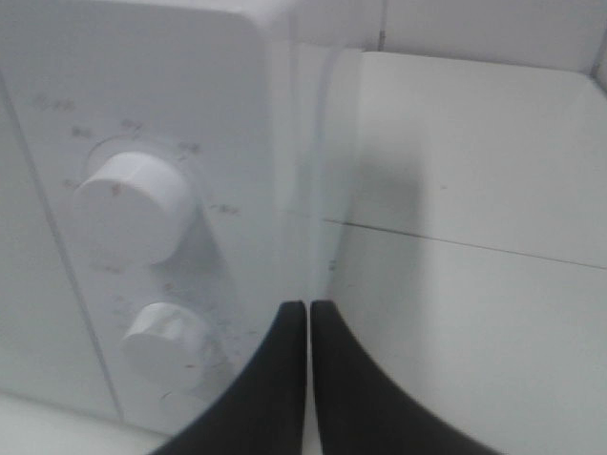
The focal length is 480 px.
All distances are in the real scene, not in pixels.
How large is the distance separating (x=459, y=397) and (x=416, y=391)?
0.028m

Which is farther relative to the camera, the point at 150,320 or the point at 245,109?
the point at 150,320

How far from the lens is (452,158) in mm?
587

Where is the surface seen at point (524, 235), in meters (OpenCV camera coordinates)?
(0.215, 0.007, 0.469)

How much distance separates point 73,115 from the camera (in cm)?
15.8

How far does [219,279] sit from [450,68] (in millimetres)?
790

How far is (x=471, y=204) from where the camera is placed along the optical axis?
0.507 m

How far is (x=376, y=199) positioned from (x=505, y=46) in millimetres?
538

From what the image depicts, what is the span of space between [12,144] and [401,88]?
67.8 centimetres

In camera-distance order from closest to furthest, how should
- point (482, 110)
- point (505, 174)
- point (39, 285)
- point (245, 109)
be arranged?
point (245, 109), point (39, 285), point (505, 174), point (482, 110)

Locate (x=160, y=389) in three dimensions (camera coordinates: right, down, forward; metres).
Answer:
(-0.072, 0.082, 0.246)

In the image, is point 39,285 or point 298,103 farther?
point 39,285

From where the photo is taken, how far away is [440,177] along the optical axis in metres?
0.549

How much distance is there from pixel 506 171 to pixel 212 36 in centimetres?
51.0

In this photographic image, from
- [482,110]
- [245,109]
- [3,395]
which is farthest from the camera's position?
[482,110]

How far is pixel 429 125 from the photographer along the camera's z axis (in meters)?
0.657

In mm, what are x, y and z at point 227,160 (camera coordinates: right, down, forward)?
(-25, -22, 155)

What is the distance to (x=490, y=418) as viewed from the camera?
311 millimetres

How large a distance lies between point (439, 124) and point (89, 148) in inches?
22.62

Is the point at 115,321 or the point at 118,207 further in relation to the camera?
the point at 115,321

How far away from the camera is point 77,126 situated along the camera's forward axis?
16.0cm

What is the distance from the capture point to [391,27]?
0.882 metres

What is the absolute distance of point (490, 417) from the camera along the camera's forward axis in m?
0.311
